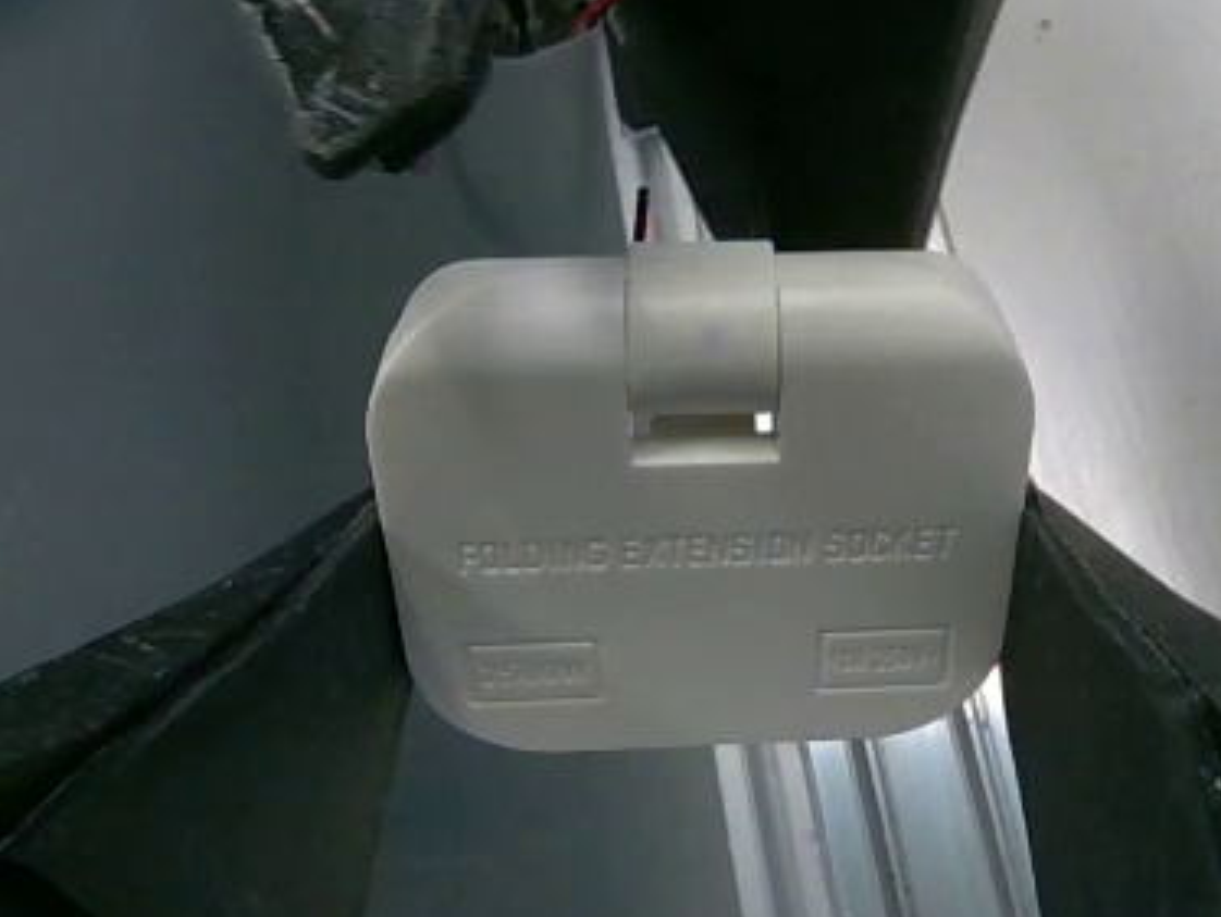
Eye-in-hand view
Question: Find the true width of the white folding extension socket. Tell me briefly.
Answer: The white folding extension socket: about 63 mm.

